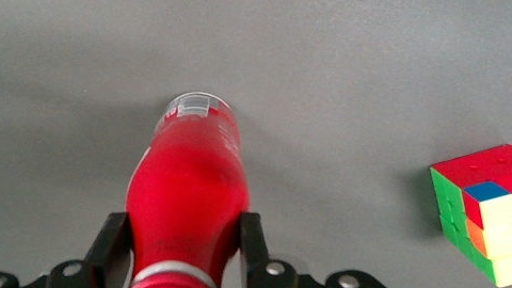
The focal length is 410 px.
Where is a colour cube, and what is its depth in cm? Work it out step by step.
Pixel: (490, 212)
Edges: (481, 150), (510, 285)
Apparent size = sqrt((510 - 481)**2 + (285 - 150)**2) = 138 px
Actual size ~ 8.3 cm
Depth = focal length * actual size / apparent size = 410 * 8.3 / 138 = 24.7 cm
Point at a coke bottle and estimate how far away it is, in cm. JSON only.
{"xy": [187, 184], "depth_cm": 15.3}
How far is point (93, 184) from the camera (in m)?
0.288
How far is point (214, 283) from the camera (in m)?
0.122
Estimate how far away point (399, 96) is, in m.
0.273
